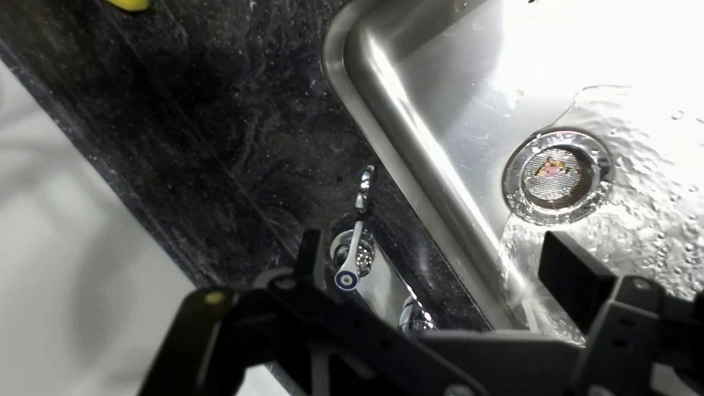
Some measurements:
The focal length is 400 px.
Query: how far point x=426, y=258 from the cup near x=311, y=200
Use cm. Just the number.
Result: Cup not visible
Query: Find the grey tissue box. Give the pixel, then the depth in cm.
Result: Not in this picture
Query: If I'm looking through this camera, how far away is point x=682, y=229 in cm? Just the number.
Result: 45.0
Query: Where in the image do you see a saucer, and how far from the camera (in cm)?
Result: Not in frame
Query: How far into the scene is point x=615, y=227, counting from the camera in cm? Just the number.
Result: 46.8
